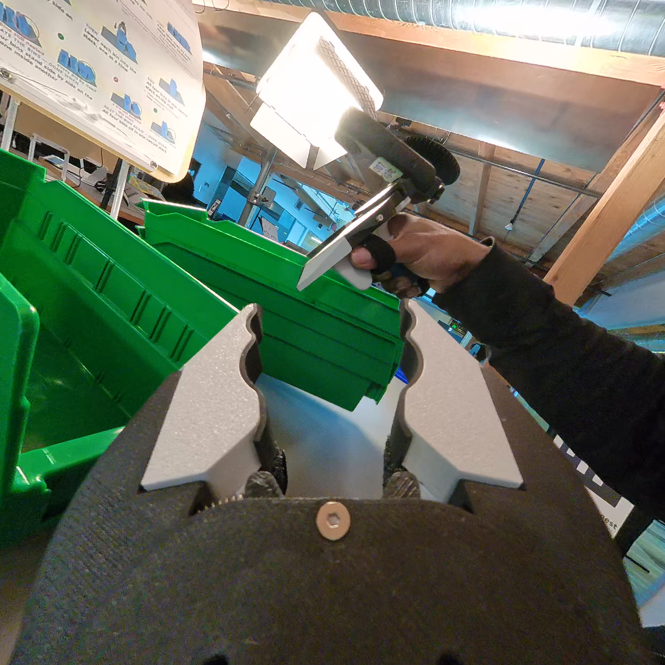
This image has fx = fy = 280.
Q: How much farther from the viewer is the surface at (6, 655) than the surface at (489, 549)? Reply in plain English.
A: That's about 3.9 cm.
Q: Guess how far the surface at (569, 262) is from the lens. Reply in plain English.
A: Maybe 154.7 cm.
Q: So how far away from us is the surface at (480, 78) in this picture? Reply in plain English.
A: Depth: 201.5 cm.
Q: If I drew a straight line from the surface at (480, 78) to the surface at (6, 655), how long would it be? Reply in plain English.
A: Best guess: 297.4 cm.
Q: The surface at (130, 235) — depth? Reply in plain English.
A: 19.6 cm from the camera.
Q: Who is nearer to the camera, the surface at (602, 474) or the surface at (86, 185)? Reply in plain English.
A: The surface at (602, 474) sits closer.
